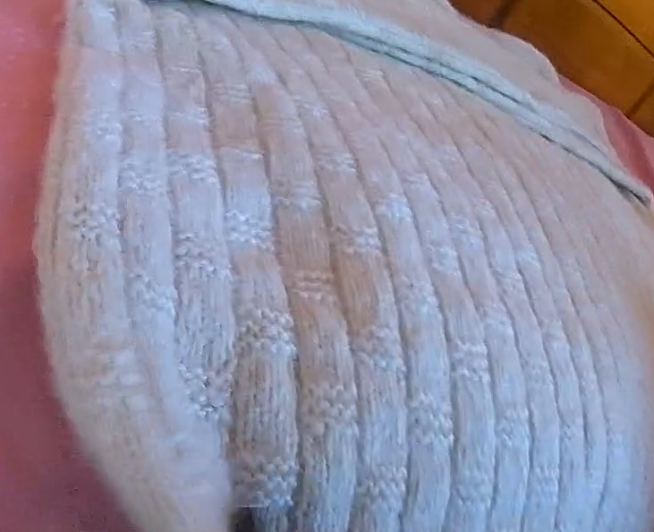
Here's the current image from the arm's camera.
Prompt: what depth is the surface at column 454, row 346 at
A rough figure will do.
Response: approx. 16 cm

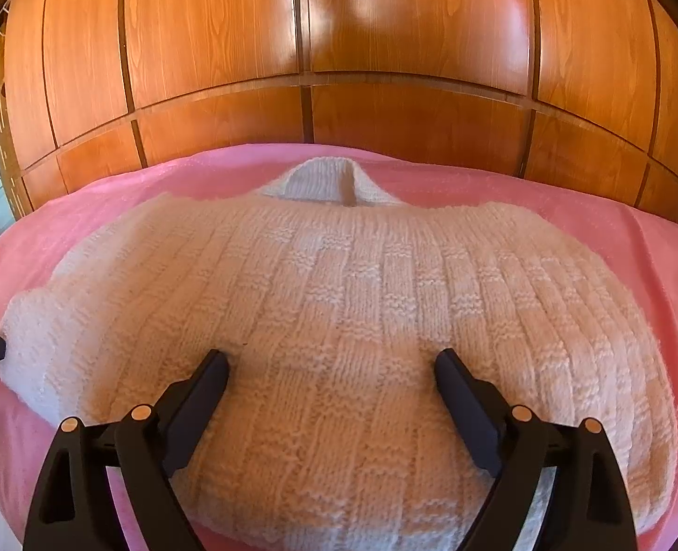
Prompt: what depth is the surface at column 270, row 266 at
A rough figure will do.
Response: approx. 15 cm

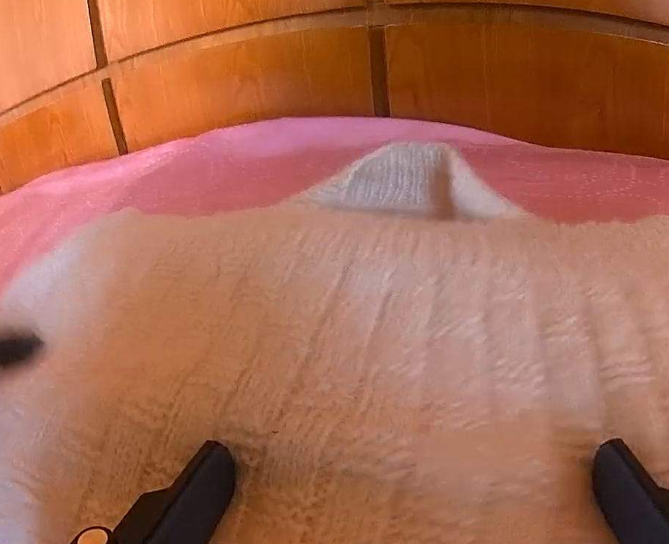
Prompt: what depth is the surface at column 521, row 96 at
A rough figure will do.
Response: approx. 43 cm

